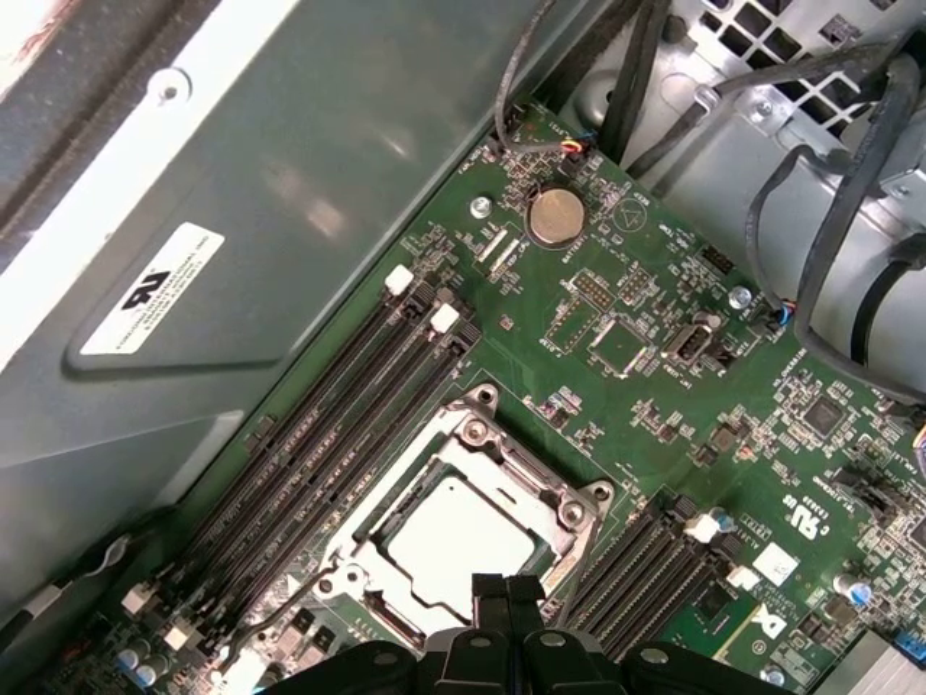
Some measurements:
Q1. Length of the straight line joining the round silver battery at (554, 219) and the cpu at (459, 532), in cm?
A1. It comes to 11.7 cm.

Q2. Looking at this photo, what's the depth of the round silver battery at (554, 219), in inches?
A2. 8.1 in from the camera.

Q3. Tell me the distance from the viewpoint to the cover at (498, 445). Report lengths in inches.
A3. Close to 8.2 in.

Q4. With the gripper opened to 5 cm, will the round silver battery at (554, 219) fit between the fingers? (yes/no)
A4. Yes

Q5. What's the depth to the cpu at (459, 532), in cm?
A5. 20.6 cm from the camera.

